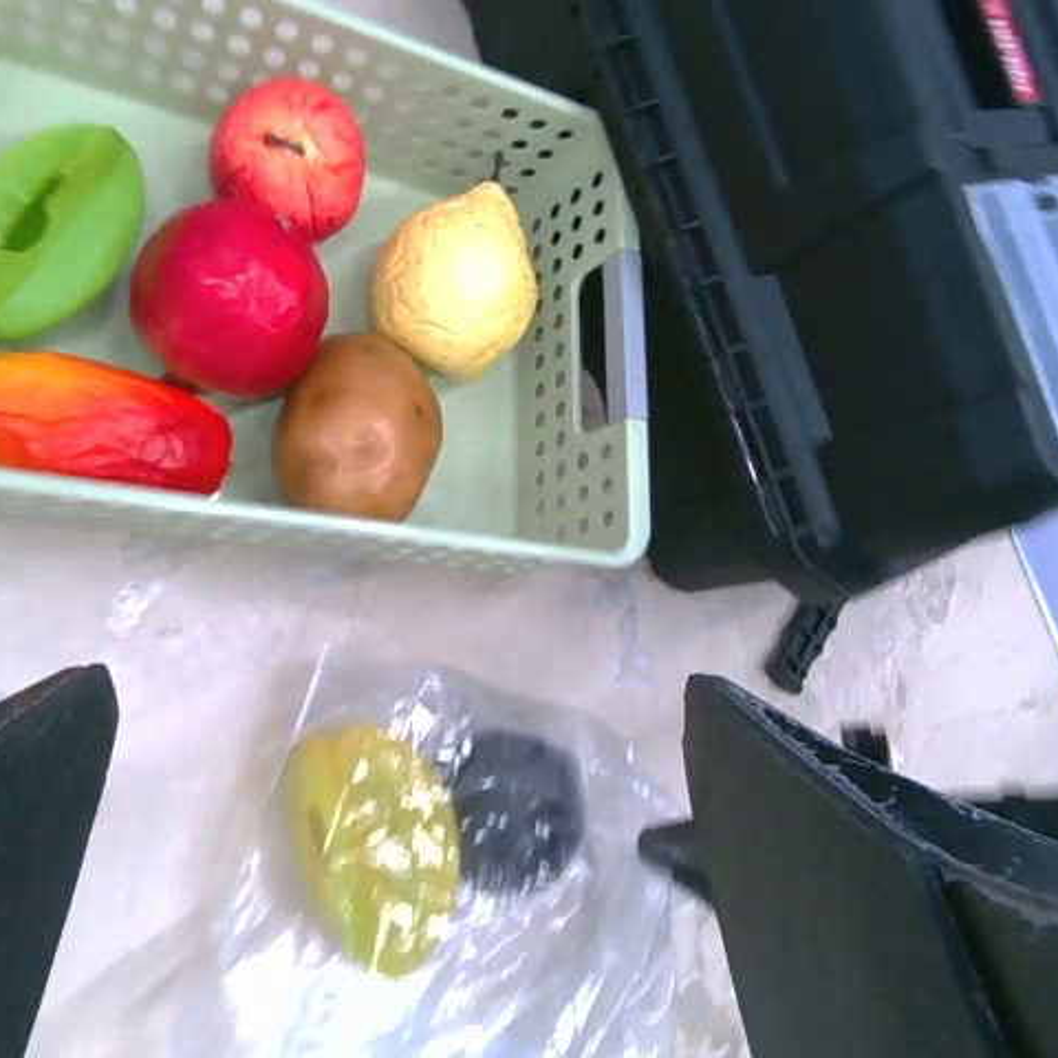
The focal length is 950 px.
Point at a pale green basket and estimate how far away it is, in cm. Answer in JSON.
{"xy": [576, 474], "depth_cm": 42.4}
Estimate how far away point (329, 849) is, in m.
0.34
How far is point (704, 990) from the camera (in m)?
0.47
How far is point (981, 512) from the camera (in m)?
0.35
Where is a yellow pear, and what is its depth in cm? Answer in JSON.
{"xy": [457, 281], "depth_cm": 39.6}
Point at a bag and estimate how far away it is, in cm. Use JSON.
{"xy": [466, 970], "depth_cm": 40.5}
